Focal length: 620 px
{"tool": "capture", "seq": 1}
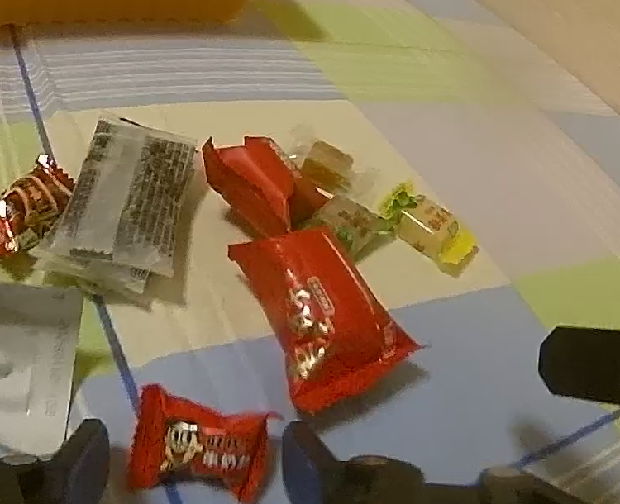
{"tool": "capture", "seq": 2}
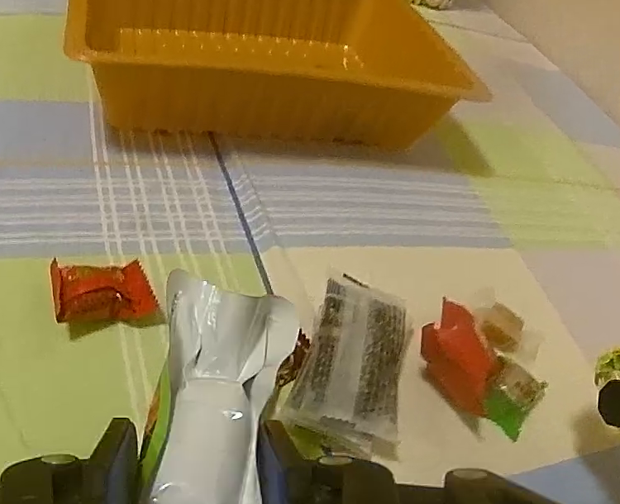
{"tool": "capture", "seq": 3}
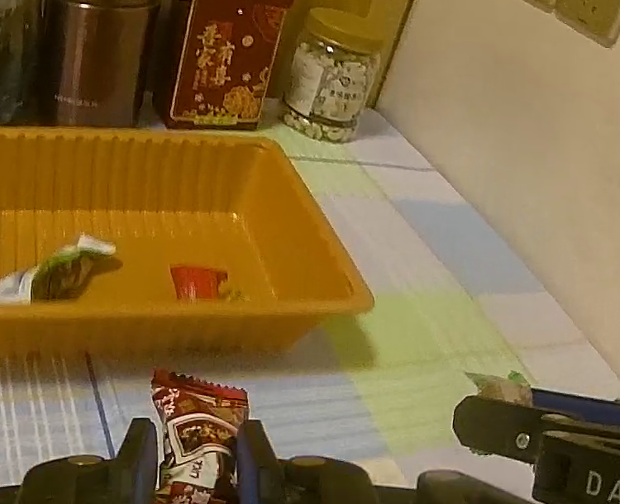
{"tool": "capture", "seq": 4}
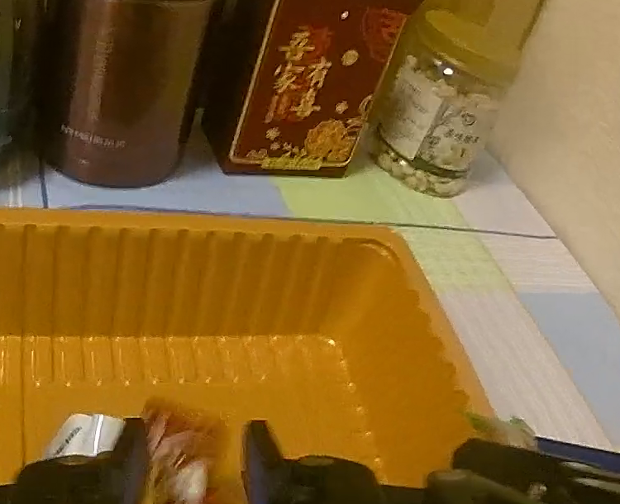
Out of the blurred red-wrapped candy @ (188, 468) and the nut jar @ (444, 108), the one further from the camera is the nut jar.
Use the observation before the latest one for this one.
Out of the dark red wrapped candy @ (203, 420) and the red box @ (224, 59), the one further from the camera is the red box.
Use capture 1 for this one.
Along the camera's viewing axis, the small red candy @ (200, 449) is 15.5 cm out.
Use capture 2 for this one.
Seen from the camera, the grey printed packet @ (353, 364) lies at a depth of 25.4 cm.
